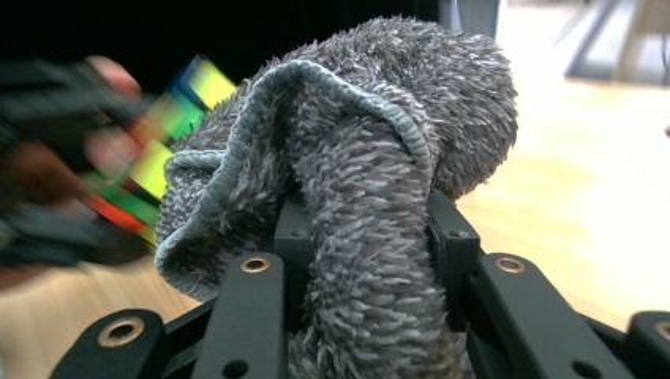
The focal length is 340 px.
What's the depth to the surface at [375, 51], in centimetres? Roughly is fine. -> The surface at [375, 51] sits about 9 centimetres away.
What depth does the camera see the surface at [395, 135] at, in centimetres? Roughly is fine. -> It's 8 centimetres away.
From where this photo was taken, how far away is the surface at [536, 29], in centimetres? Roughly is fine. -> Somewhere near 230 centimetres.
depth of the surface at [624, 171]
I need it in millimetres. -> It's roughly 290 millimetres from the lens.
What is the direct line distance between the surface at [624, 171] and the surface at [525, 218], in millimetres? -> roughly 104 millimetres
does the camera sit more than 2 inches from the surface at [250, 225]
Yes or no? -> Yes.
